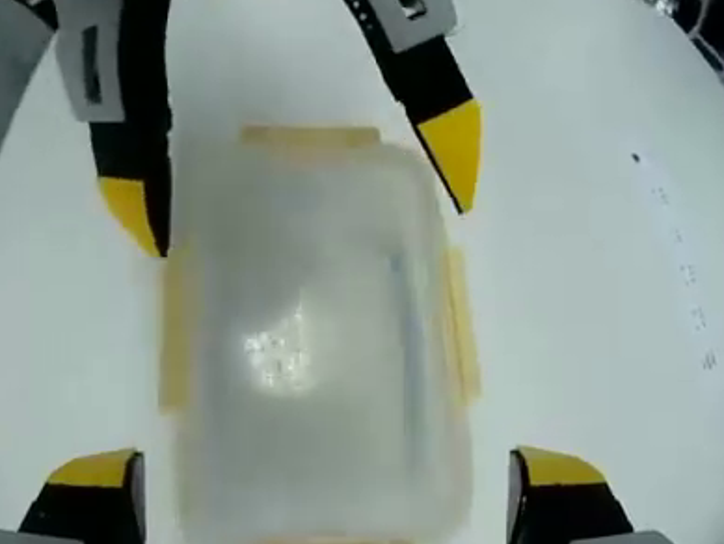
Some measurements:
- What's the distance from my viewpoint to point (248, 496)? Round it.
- 18 cm
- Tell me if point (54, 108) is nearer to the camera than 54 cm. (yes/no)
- yes
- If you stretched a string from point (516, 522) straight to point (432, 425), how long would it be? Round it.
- 13 cm
